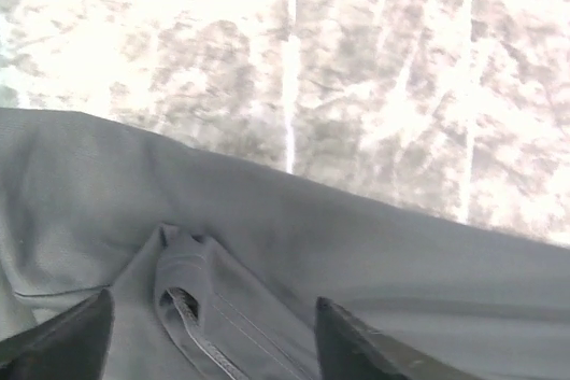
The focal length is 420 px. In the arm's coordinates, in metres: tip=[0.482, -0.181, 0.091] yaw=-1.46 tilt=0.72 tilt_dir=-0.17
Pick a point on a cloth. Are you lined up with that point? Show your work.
Cloth: at (215, 251)
Where the gripper would land if it went straight down: (193, 273)
Gap right in the image ≈ 0.015 m
Gap up in the image ≈ 0.006 m
Image right, in the arm's axes = (cos(yaw), sin(yaw)) = (cos(-1.46), sin(-1.46)) = (0.111, -0.994)
Image up, in the arm's axes = (-sin(yaw), cos(yaw)) = (0.994, 0.111)
Move = gap right × image right + gap up × image up = 0.015 × (0.111, -0.994) + 0.006 × (0.994, 0.111) = (0.008, -0.014) m
Target = tip + move = (0.482, -0.181) + (0.008, -0.014) = (0.490, -0.195) m
Distance to move = √(0.008² + (-0.014)²) = 0.016 m
Lined up (within 0.02 m)? 0.016 < 0.02, so yes
